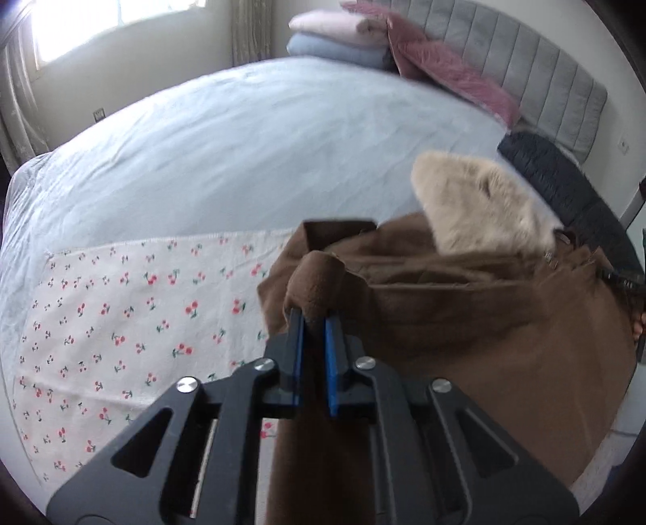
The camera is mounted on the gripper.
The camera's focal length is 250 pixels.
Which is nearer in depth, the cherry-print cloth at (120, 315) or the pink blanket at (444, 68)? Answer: the cherry-print cloth
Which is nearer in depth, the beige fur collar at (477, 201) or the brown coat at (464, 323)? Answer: the brown coat
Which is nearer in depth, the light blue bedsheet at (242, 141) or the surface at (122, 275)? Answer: the surface at (122, 275)
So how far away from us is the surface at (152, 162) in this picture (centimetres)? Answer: ~35.1 cm
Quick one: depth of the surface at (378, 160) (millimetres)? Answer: ~379 mm
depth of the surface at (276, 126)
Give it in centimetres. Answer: ~43.4 cm
